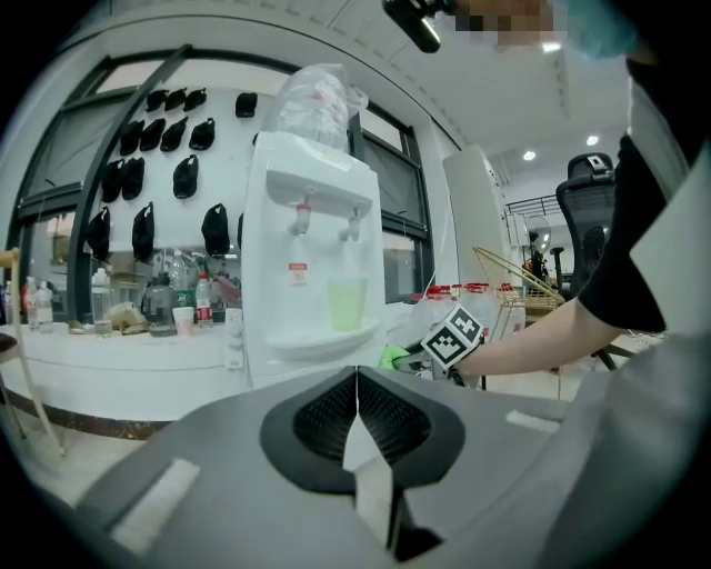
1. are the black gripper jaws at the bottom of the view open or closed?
The jaws are closed, with their tips touching.
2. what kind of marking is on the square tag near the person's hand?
It has a black and white blocky fiducial-style pattern.
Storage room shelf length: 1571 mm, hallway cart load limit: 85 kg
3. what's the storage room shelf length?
1571 mm
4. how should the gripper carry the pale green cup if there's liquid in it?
keep it upright, grip gently
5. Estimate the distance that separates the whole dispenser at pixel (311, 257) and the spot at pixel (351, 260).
Straight line: 93 mm.
